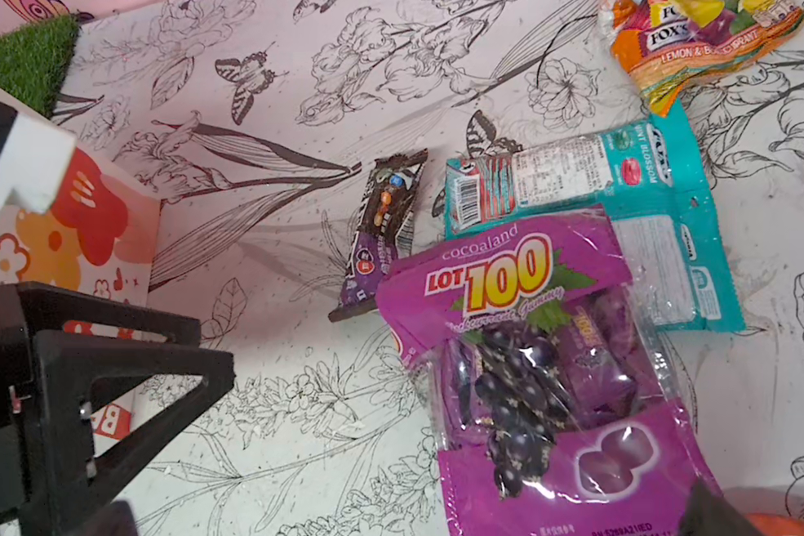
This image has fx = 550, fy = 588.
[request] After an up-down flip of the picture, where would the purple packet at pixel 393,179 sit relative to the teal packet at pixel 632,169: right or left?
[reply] Left.
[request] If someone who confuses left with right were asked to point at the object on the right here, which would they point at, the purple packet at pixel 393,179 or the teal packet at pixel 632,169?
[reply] The purple packet.
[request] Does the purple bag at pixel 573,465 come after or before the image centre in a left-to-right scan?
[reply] After.
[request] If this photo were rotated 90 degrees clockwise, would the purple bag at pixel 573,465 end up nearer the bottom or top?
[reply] Bottom.
